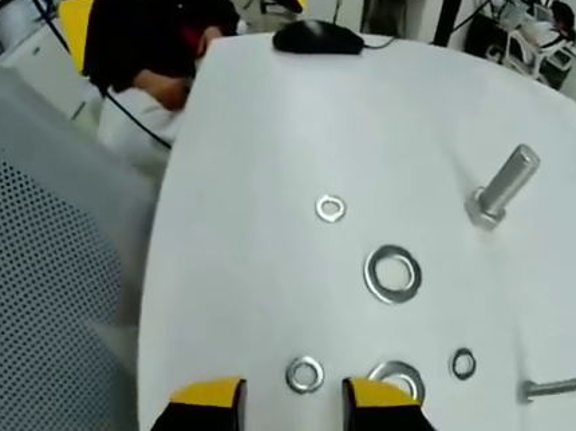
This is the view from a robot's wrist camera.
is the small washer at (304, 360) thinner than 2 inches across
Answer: yes
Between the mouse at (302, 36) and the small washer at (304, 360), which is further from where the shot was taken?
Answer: The farther one is the mouse.
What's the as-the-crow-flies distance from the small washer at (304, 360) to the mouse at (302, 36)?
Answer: roughly 13.1 inches
